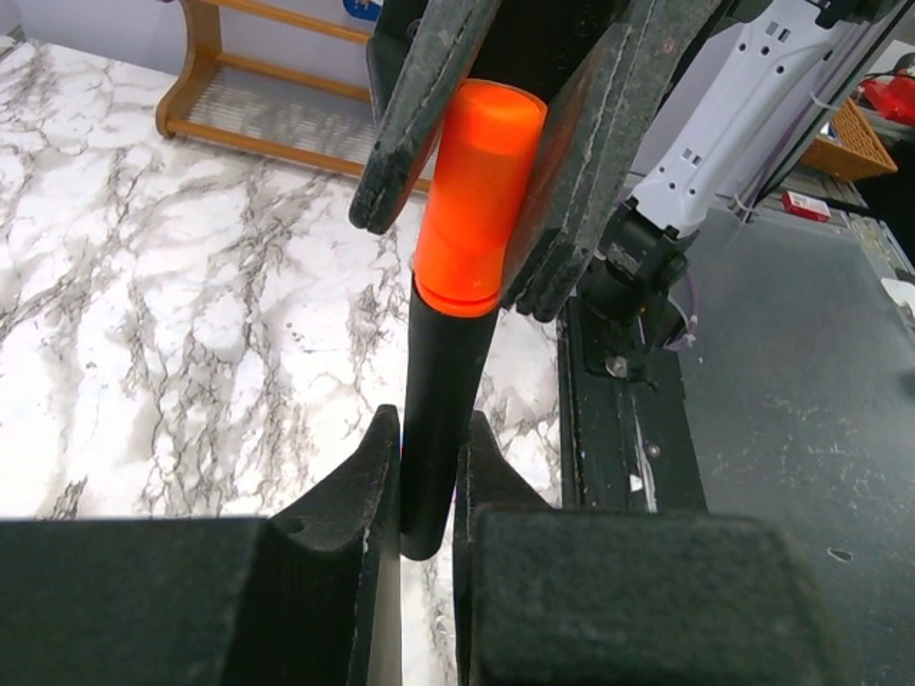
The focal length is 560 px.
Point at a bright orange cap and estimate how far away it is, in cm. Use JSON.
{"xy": [493, 120], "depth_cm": 8.2}
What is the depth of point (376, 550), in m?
0.067
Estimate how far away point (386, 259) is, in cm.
62.5
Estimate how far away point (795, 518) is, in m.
0.541
